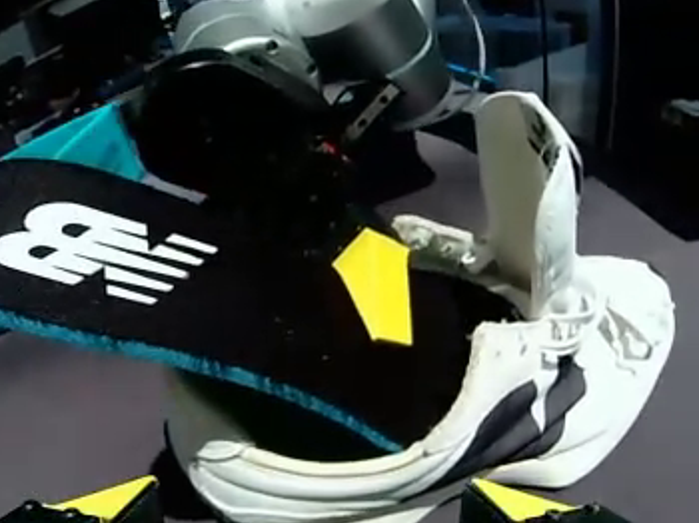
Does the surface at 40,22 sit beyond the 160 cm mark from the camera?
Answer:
yes
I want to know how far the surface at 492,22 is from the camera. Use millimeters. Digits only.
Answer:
2159
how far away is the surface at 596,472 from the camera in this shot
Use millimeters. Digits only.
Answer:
178
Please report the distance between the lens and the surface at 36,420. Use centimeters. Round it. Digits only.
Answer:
25
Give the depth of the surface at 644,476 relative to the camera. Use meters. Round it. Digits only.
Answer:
0.17
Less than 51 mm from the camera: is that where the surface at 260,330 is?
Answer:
no
